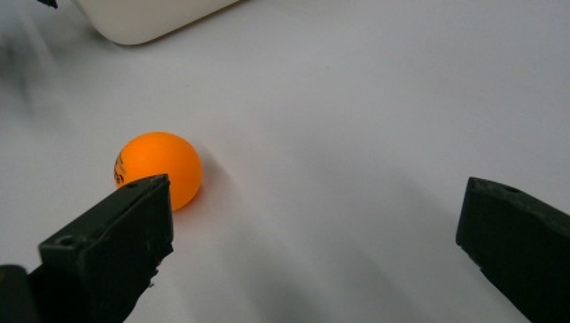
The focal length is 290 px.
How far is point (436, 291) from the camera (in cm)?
11.9
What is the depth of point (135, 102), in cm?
21.1
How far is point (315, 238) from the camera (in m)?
0.138
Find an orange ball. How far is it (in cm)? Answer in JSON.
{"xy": [157, 154], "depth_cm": 13.2}
